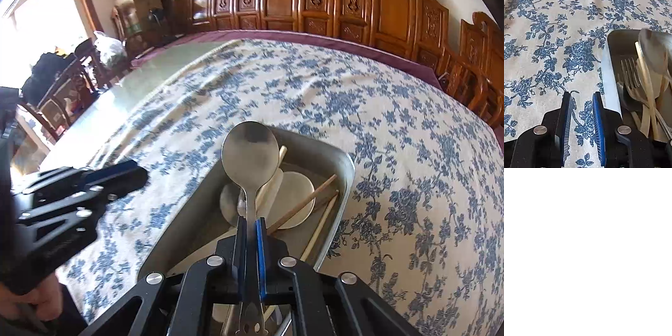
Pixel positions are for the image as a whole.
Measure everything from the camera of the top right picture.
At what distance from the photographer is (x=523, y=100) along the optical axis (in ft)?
0.69

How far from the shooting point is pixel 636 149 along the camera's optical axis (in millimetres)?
70

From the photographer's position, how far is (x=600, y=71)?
0.818 feet

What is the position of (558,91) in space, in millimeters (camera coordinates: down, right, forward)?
(11, -39, 225)

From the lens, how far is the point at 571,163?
17.9 cm

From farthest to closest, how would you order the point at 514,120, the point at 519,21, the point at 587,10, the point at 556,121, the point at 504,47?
the point at 587,10
the point at 519,21
the point at 504,47
the point at 514,120
the point at 556,121

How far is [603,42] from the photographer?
11.09 inches

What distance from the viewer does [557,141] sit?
0.257ft

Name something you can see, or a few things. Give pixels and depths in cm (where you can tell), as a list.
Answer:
- metal tray (607, 60): 20.0 cm
- fork (630, 74): 21.7 cm
- large steel spoon (652, 51)
- blue-flowered tablecloth (526, 20): 29.2 cm

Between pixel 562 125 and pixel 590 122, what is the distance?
12.2 centimetres

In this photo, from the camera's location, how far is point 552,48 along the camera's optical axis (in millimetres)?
263

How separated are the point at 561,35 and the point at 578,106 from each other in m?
0.13

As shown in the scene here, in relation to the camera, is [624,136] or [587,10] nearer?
[624,136]

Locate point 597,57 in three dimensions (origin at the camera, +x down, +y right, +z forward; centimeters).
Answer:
(-4.1, 1.5, 26.4)

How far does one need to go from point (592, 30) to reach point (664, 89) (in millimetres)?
160

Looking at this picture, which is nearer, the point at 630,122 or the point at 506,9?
the point at 630,122

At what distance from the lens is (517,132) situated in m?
0.19

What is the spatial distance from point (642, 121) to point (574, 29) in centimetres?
19.5
